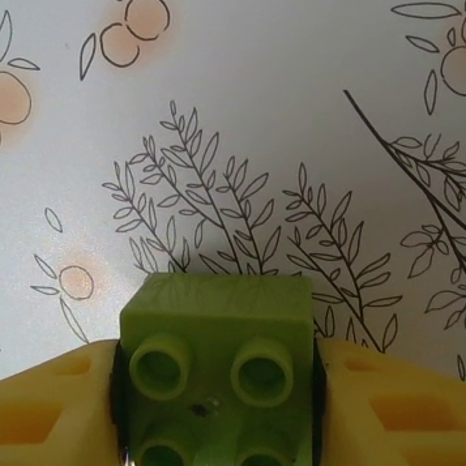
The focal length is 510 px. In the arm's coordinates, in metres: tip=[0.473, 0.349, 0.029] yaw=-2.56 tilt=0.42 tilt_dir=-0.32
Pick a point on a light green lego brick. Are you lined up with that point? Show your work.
Light green lego brick: at (214, 362)
Where the gripper would land: (217, 366)
Offset right in the image: about 0.002 m
Offset up in the image: about 0.006 m
Image right, in the arm's axes = (cos(yaw), sin(yaw)) = (cos(-2.56), sin(-2.56)) = (-0.836, -0.549)
Image up, in the arm's axes = (-sin(yaw), cos(yaw)) = (0.549, -0.836)
Move = offset right * image right + offset up * image up = 0.002 * (-0.836, -0.549) + 0.006 * (0.549, -0.836) = (0.002, -0.006) m
Target = tip + move = (0.473, 0.349) + (0.002, -0.006) = (0.475, 0.343) m
Length of the move = sqrt(0.002^2 + (-0.006)^2) = 0.006 m
Lined up (within 0.02 m)? 0.006 < 0.02, so yes
